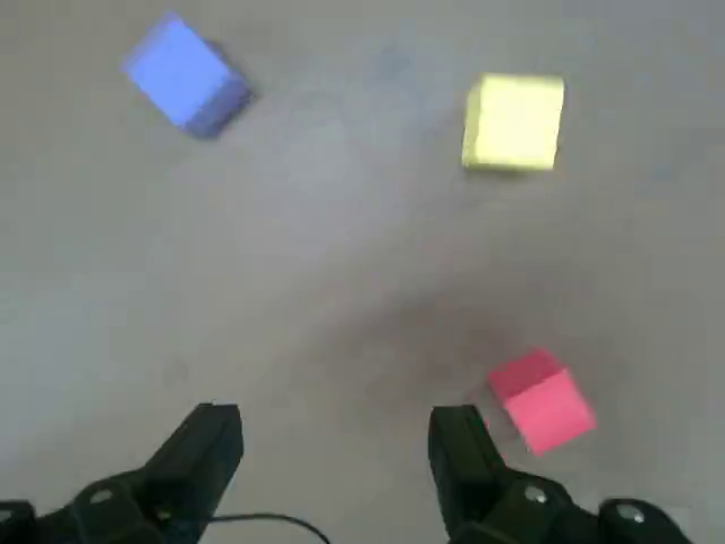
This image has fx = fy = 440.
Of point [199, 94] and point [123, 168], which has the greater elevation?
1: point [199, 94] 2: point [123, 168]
1
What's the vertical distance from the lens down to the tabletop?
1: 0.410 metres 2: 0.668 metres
1
